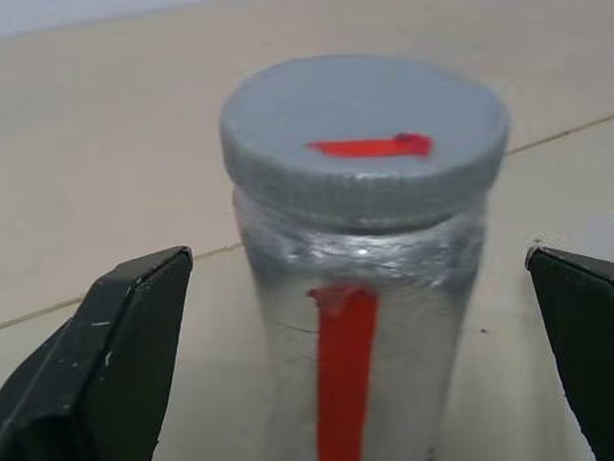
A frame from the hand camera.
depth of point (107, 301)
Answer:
The distance from the camera to point (107, 301) comes out to 7.2 cm.
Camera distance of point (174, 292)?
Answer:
In this image, the depth of point (174, 292) is roughly 8.9 cm.
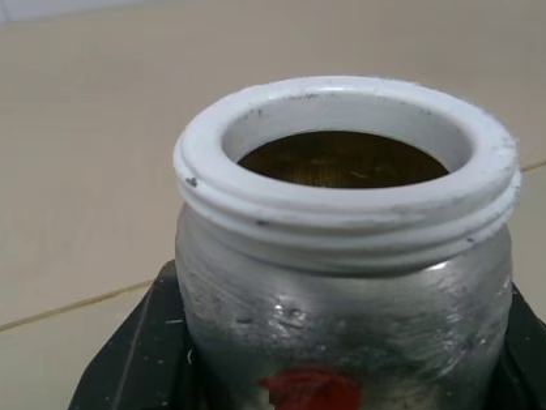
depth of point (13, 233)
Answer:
The distance from the camera to point (13, 233) comes out to 24.2 cm.
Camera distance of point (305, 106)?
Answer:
In this image, the depth of point (305, 106) is roughly 7.1 cm.
